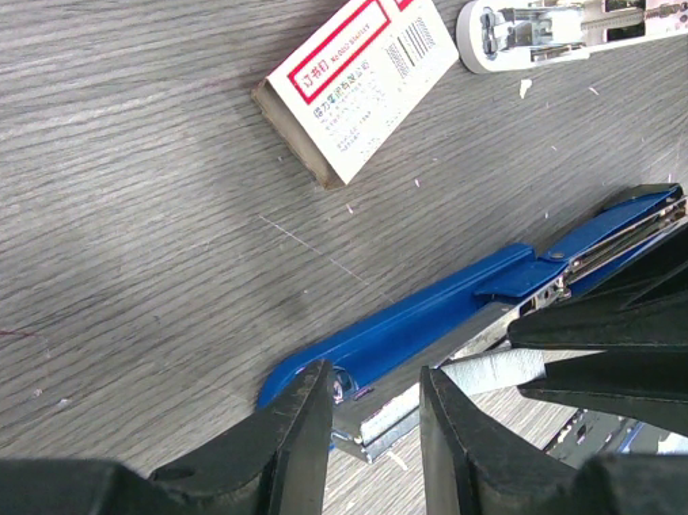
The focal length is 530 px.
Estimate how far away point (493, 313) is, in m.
0.204
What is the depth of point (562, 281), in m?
0.228
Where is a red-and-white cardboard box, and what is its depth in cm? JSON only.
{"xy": [349, 86], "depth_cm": 15.8}
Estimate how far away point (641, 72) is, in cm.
31.7
